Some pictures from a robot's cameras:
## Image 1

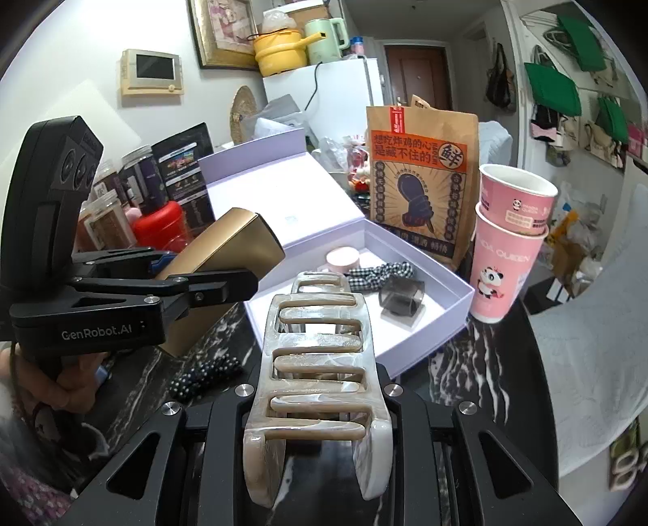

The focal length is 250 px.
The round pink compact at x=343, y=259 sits 15 inches from the camera.
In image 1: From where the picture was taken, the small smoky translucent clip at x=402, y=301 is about 11 inches away.
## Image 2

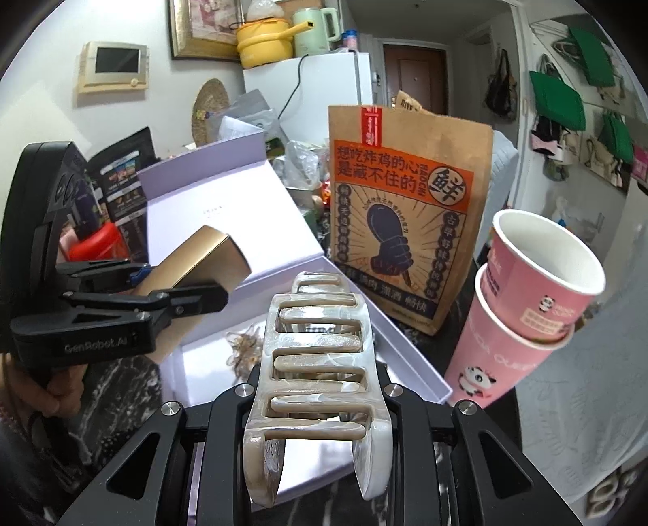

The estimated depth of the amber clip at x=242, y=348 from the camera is 10 inches.
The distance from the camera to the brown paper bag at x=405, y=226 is 9 inches.
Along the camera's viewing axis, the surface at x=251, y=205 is 14 inches out.
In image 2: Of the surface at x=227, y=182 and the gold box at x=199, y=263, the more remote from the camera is the surface at x=227, y=182.
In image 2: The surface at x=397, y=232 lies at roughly 9 inches from the camera.
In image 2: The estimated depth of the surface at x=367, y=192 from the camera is 9 inches.
